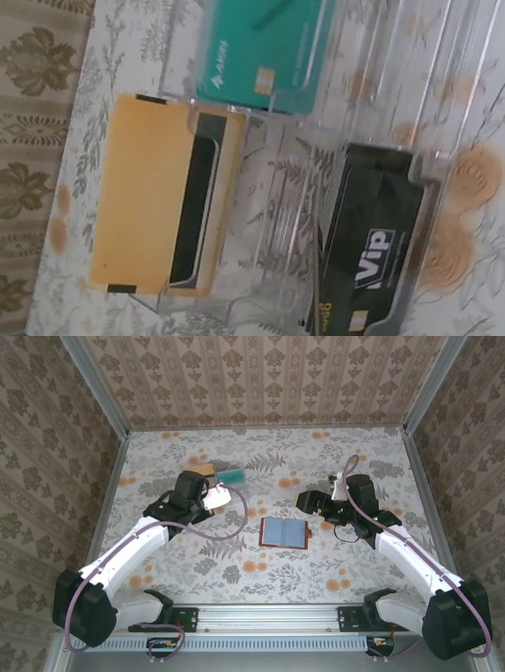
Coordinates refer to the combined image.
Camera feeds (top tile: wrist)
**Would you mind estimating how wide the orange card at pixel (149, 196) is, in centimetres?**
5.6 centimetres or so.

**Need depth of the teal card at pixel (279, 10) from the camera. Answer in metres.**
That's 0.200 metres.

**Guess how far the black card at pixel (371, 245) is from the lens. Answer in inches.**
The camera is 8.8 inches from the black card at pixel (371, 245).

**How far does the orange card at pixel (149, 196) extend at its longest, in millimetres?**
It measures roughly 91 millimetres.

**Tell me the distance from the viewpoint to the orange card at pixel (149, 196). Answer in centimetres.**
About 21.3 centimetres.

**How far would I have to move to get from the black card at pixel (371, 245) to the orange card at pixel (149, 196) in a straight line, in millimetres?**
Just about 103 millimetres.

